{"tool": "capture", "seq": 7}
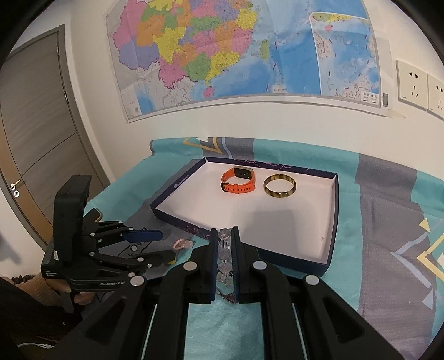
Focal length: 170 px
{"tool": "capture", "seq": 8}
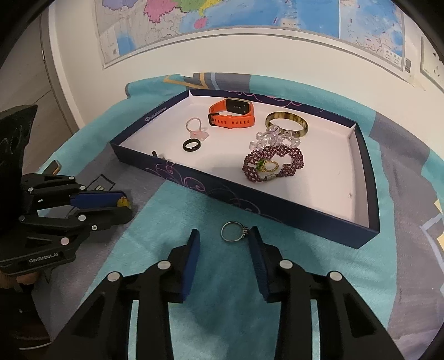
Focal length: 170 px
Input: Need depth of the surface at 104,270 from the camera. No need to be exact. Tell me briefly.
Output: The surface at 104,270 sits about 11 cm away.
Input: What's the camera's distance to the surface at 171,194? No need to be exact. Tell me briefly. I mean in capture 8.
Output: Roughly 16 cm.
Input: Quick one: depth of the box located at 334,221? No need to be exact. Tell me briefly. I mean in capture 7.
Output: About 19 cm from the camera.
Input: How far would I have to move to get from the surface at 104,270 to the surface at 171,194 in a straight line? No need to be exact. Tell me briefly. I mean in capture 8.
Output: Looks like 10 cm.
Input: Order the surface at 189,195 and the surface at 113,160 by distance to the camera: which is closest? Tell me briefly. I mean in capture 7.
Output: Going with the surface at 189,195.
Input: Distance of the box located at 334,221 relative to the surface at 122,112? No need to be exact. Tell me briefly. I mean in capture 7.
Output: It comes to 89 cm.
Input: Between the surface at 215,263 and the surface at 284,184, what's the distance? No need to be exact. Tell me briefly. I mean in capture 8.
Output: The distance is about 9 cm.
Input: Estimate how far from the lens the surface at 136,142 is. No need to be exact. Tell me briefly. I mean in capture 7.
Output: Around 74 cm.
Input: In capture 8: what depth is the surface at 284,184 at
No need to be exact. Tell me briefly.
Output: It's about 15 cm away.
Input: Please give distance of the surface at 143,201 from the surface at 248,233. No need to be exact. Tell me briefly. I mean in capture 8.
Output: My estimate is 11 cm.
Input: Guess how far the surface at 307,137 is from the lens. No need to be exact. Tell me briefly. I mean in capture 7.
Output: About 33 cm.
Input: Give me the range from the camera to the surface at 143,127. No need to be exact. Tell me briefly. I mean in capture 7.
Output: 63 cm or so.
